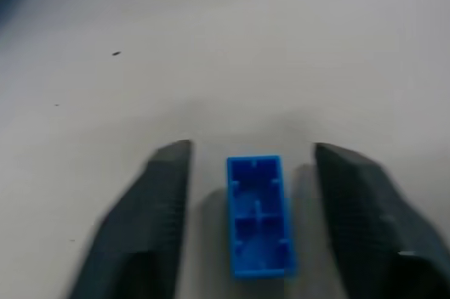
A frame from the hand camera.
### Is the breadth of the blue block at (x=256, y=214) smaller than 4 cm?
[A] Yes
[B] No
A

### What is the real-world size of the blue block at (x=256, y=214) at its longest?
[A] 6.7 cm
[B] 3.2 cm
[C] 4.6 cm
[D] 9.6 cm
B

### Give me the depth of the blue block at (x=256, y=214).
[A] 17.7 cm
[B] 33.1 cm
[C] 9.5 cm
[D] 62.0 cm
C

